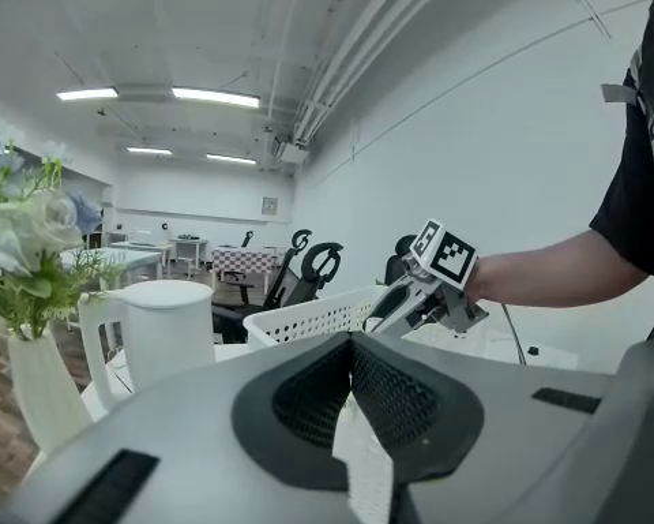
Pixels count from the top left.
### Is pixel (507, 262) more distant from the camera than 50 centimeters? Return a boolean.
False

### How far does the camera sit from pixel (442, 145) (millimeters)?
1123 millimeters.

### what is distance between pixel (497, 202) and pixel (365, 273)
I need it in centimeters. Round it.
144 centimeters.

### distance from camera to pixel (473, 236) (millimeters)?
979 millimeters.

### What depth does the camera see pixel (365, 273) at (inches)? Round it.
84 inches.

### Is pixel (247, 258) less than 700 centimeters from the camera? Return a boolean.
True

